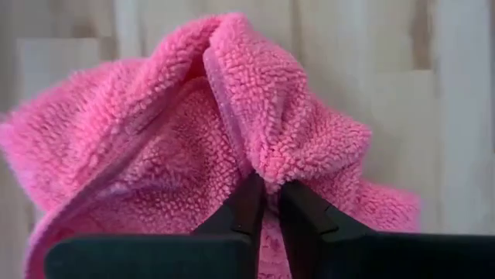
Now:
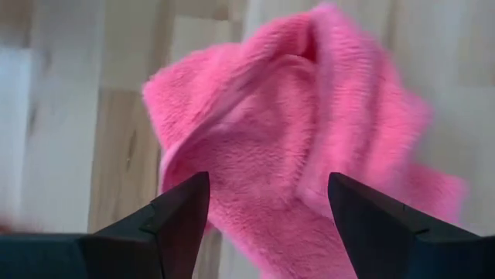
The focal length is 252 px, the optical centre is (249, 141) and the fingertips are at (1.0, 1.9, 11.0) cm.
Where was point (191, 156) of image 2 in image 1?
[80, 223]
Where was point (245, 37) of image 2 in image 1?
[122, 57]
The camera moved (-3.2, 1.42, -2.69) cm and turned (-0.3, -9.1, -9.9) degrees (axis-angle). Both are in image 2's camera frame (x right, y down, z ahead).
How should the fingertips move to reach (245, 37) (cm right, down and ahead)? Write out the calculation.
Match in image 1: (122, 57)
Lens distortion: small
With the camera's turn undone = (122, 57) rotated by (0.3, 9.1, 9.9) degrees = (184, 44)
Parallax in x = 184 - 245 = -61 px
Pixels from centre = 184 - 249 = -65 px
Depth = (focal length * move right - pixels from centre * move ahead) / parallax = (252 * (-3.2) - (-65) * (-2.69)) / (-61) = (-806.4 - 174.85) / (-61) = -981.25 / (-61) = 16.1 cm
Right of the camera = (x - centre x) * depth / focal length = (245 - 249) * 16.1 / 252 = -0.3 cm
Down from the camera = (y - centre y) * depth / focal length = (37 - 141) * 16.1 / 252 = -6.6 cm
From the fingertips = (right, down, depth) - fingertips = (-0.3, -6.6, 16.1) - (1.0, 1.9, 11.0) = (-1.3, -8.5, 5.1) cm
Would closing now pinch that exact spot? no
